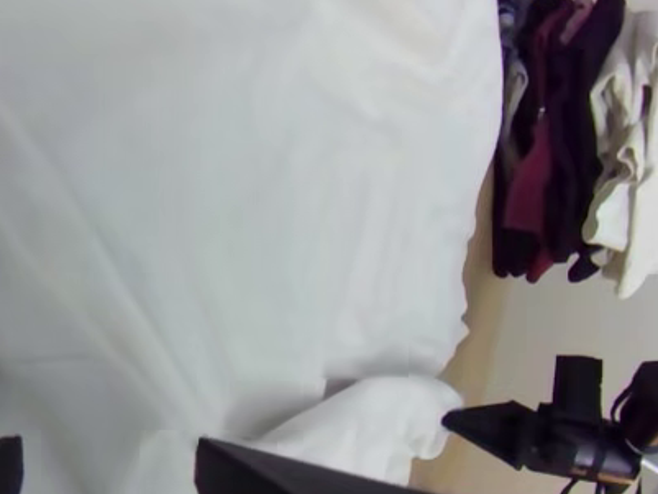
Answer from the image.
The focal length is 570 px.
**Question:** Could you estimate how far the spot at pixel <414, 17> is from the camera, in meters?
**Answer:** About 0.351 meters from the camera.

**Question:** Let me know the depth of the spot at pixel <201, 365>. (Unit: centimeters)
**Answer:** Somewhere near 22.6 centimeters.

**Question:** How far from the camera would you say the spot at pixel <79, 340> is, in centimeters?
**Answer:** The camera is 16.5 centimeters from the spot at pixel <79, 340>.

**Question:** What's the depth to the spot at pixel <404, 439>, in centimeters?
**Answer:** Approximately 41.3 centimeters.

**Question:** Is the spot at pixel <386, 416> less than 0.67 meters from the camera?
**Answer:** yes

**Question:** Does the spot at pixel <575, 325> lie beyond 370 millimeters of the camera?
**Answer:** yes

